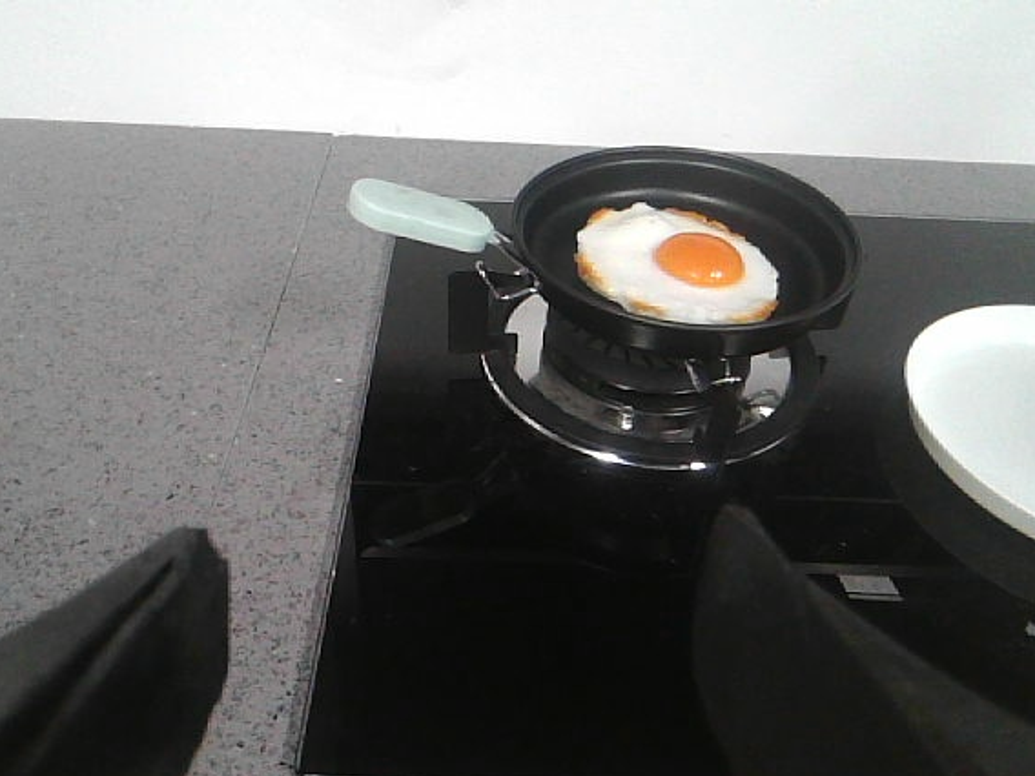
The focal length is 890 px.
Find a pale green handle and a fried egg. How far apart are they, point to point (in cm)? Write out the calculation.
Pale green handle: at (423, 215), depth ~ 38.3 cm
Fried egg: at (680, 266), depth ~ 42.0 cm
Offset in the image plane ~ 11.9 cm
Depth offset = 42.0 - 38.3 = 3.7 cm
Distance = sqrt(offset in the image plane**2 + depth offset**2) = sqrt(11.9**2 + 3.7**2) = 12.5 cm
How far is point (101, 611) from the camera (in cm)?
8.7
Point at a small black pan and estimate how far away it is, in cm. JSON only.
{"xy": [815, 228], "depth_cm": 44.2}
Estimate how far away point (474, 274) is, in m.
0.43
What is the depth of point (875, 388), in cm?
47.6
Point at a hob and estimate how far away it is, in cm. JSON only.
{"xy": [522, 638], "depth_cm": 35.3}
